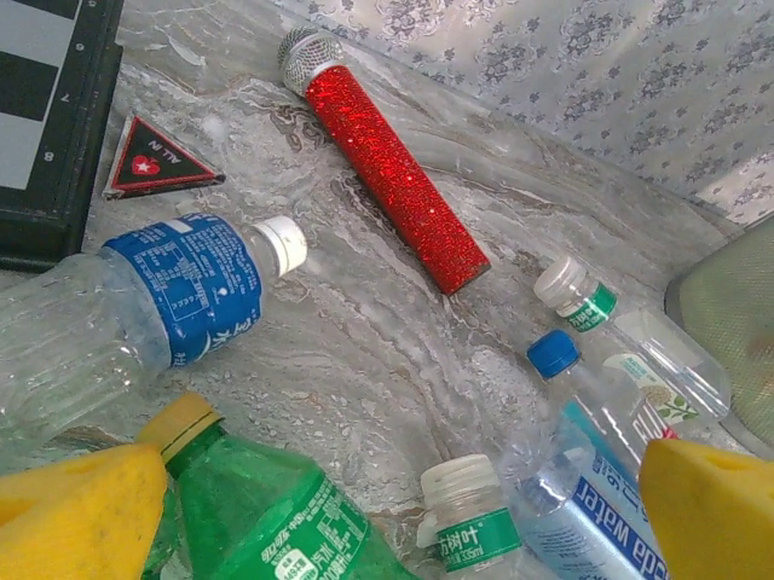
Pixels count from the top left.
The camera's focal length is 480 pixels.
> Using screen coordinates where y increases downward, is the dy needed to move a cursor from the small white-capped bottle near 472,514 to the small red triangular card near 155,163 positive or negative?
negative
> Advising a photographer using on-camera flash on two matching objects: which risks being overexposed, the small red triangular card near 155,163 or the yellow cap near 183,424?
the yellow cap
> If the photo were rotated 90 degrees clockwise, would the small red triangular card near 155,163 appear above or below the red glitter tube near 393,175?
above
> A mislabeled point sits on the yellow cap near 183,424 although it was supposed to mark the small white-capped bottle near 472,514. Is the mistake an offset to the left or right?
left
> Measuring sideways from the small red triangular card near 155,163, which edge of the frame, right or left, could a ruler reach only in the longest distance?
right
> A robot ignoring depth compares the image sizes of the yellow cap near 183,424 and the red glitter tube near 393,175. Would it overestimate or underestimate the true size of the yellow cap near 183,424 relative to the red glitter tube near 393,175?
overestimate
